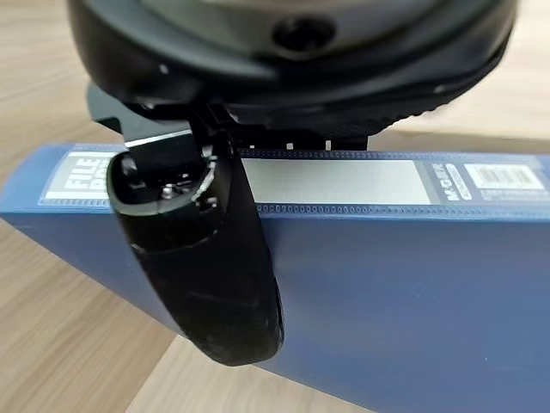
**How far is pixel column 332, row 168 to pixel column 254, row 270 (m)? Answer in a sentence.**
In the real scene, pixel column 332, row 168 and pixel column 254, row 270 are separated by 0.042 meters, point to point.

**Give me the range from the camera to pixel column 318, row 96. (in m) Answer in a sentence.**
The depth of pixel column 318, row 96 is 0.053 meters.

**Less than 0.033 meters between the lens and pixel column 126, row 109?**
Nope.

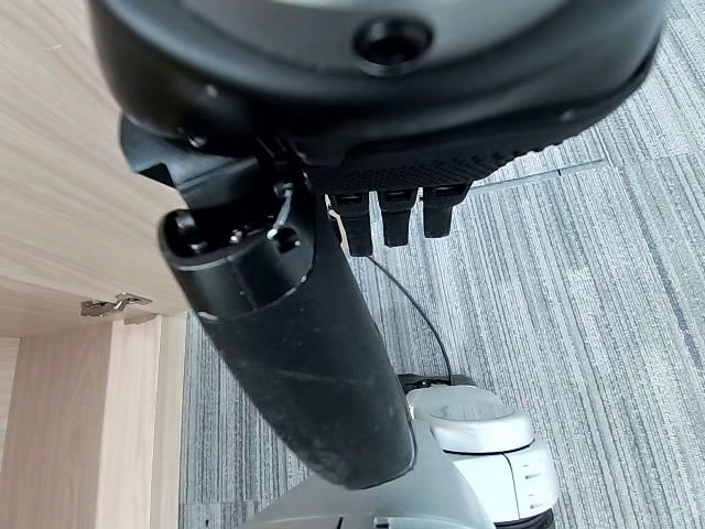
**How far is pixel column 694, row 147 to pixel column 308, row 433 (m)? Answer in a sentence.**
In the real scene, pixel column 694, row 147 and pixel column 308, row 433 are separated by 0.811 meters, point to point.

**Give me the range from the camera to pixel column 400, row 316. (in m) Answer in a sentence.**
The depth of pixel column 400, row 316 is 0.605 meters.

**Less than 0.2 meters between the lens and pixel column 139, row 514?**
Nope.

